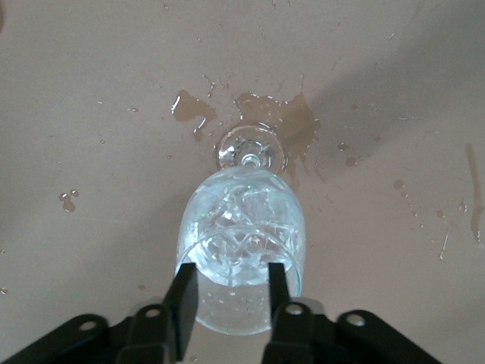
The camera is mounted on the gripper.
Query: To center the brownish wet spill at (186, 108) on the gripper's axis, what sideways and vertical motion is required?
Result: 54 mm to the left / 82 mm up
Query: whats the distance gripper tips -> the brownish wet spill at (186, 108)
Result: 217 mm
